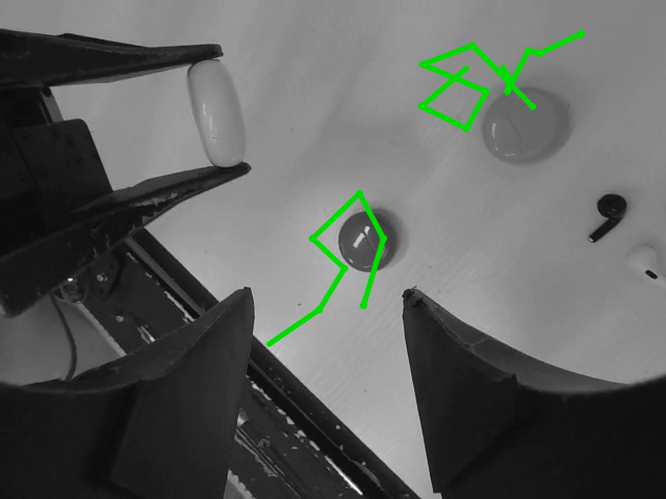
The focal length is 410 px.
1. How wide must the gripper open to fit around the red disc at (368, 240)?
49 mm
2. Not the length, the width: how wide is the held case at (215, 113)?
20 mm
